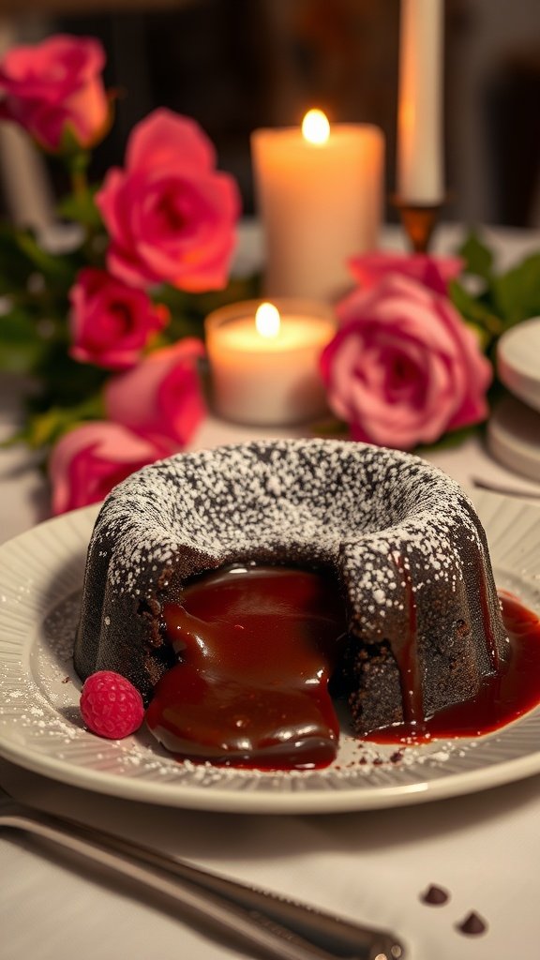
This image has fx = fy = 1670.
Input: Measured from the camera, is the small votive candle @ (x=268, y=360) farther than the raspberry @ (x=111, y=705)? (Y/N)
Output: Y
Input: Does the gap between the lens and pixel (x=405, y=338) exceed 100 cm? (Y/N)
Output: N
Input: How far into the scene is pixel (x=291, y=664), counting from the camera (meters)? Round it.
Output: Around 0.44 m.
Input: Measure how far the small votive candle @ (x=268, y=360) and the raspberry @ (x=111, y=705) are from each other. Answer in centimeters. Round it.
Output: I'd say 24 cm.
